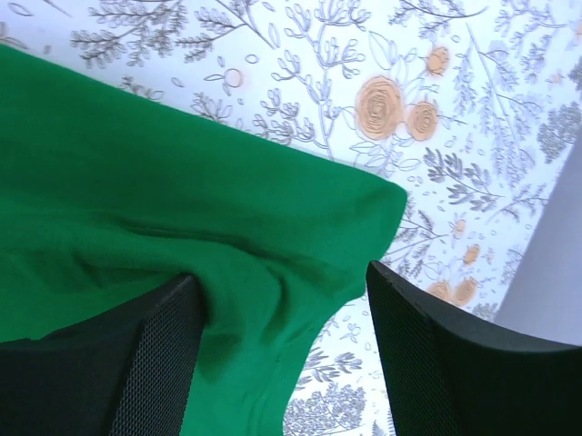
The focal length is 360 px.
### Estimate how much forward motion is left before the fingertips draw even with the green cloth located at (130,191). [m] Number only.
0.039

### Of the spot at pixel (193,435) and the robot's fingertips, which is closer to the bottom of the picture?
the spot at pixel (193,435)

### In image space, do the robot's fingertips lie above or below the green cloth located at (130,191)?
below

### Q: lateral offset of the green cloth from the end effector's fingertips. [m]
left by 0.075

